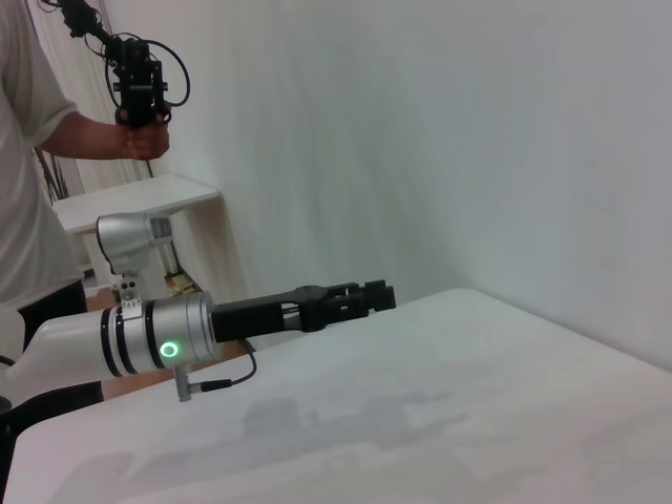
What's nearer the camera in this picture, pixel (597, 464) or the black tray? This image doesn't seem to have a black tray in it.
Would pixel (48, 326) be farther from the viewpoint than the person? nope
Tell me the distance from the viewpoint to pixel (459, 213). 84.1 cm.
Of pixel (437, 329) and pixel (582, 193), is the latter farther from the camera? nope
